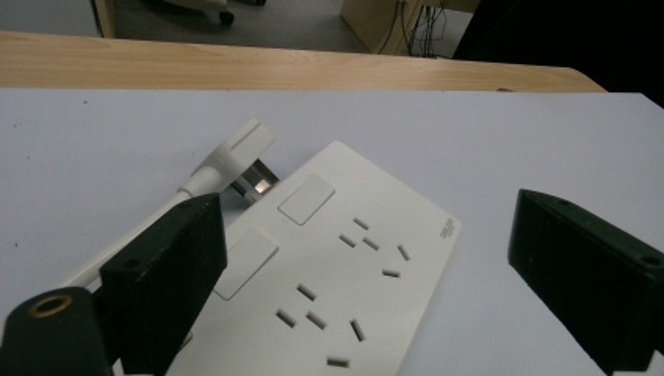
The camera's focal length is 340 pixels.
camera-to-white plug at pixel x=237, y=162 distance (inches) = 6
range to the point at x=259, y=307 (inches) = 5
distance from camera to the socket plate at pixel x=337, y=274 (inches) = 5
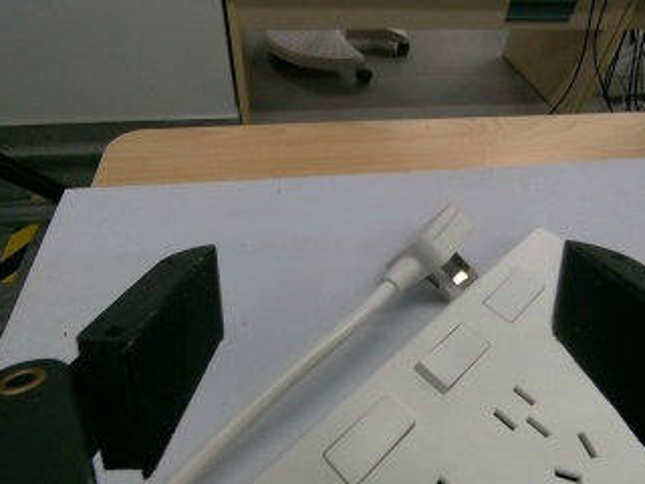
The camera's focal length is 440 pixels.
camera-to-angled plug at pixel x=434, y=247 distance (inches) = 7
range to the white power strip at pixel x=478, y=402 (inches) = 6
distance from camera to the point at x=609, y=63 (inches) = 58
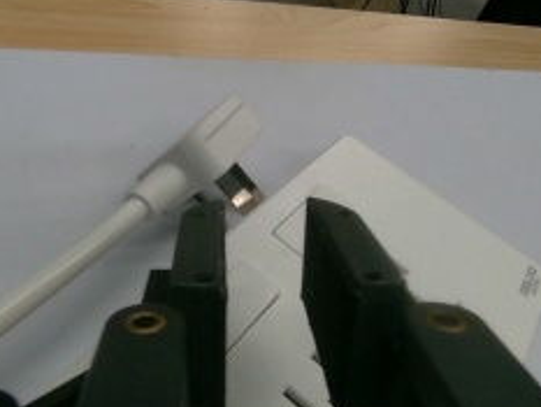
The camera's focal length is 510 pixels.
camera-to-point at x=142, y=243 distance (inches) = 6
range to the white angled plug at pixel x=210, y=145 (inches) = 6
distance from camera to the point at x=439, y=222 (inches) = 7
